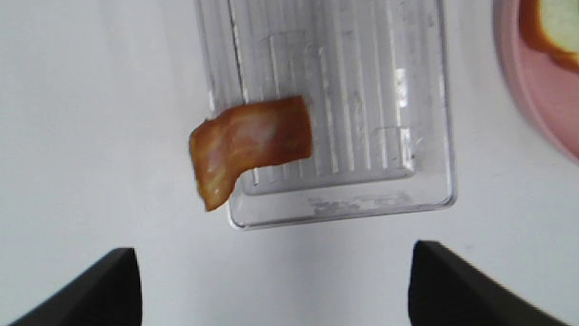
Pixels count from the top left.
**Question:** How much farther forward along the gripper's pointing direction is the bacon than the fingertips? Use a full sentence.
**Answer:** Depth-wise, along the approach, the bacon lies in front of the fingers by 187 mm.

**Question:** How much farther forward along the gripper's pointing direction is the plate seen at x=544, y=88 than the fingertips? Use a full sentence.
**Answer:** Depth-wise, along the approach, the plate seen at x=544, y=88 lies in front of the fingers by 197 mm.

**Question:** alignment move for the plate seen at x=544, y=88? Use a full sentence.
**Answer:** Aligning the claw with the plate seen at x=544, y=88 in the gripper frame takes 178 mm right and 3 mm up.

